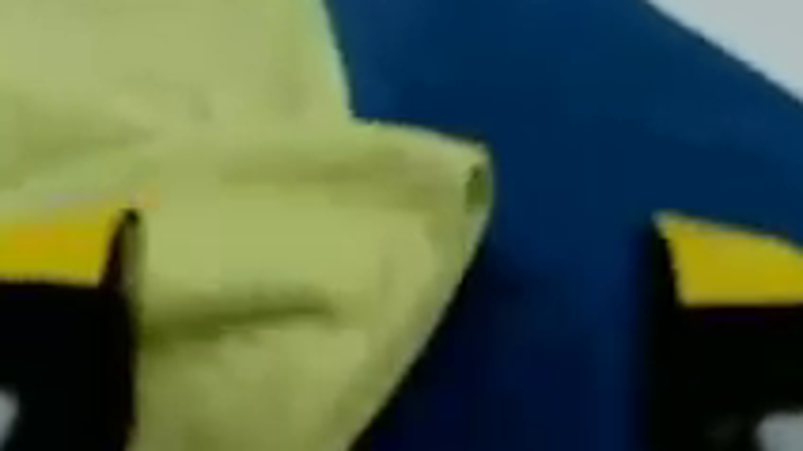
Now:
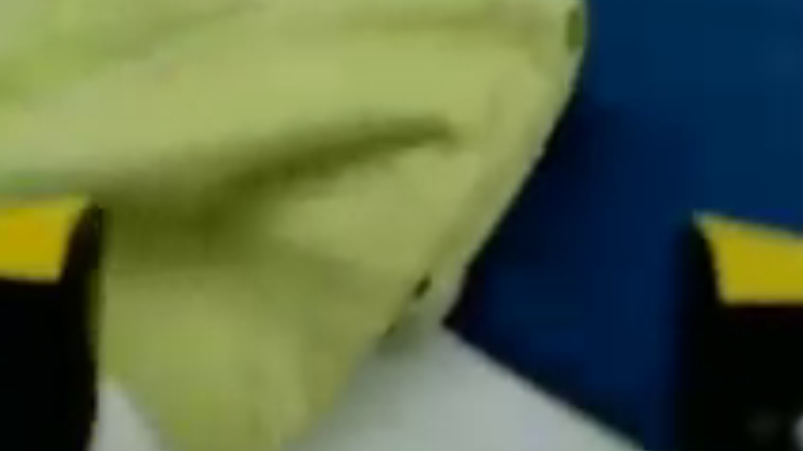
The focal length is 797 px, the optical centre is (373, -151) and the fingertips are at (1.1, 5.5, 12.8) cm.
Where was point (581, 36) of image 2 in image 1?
[485, 194]
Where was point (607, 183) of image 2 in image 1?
[510, 350]
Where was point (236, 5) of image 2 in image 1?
[125, 133]
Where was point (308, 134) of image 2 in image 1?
[188, 295]
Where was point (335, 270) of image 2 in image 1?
[208, 449]
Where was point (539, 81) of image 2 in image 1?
[435, 251]
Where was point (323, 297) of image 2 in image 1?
out of view
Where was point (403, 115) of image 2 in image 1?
[289, 280]
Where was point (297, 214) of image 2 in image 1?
[173, 382]
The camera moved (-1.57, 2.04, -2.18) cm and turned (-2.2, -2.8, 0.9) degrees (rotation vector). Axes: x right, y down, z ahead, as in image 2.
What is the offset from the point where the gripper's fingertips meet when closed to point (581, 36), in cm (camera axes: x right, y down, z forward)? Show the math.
In image 1: (485, 194)
Lens distortion: too large to triangulate
Depth by eye ≈ 17.5 cm
Right of the camera ≈ 4.8 cm
Down from the camera ≈ 4.3 cm
Offset = (right, down, depth) − fingertips = (4.8, 4.3, 17.5) − (1.1, 5.5, 12.8) = (3.7, -1.2, 4.7) cm
Would closing now pinch that exact spot? no
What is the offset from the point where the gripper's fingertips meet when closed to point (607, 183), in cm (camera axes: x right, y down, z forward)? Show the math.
In image 1: (510, 350)
Lens distortion: too large to triangulate
Depth by eye ≈ 15.9 cm
Right of the camera ≈ 5.1 cm
Down from the camera ≈ 7.4 cm
Offset = (right, down, depth) − fingertips = (5.1, 7.4, 15.9) − (1.1, 5.5, 12.8) = (4.0, 1.9, 3.1) cm
Would closing now pinch that exact spot? no
